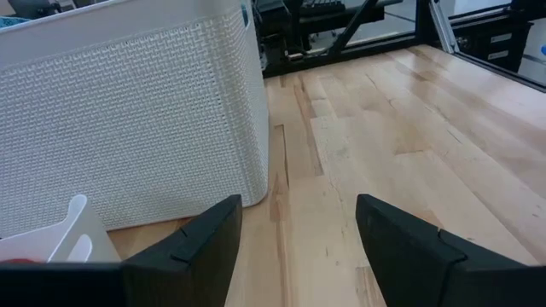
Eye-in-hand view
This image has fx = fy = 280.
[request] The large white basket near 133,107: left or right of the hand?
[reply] Left
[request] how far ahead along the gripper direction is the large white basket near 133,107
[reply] 15 centimeters
